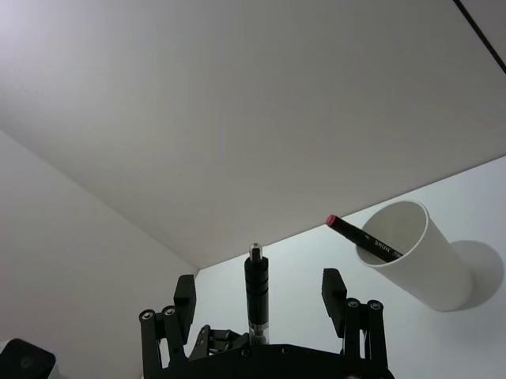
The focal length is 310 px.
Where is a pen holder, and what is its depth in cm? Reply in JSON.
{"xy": [429, 272], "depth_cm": 31.1}
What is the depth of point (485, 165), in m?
0.442
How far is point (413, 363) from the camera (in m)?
0.348
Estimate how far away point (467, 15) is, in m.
0.332
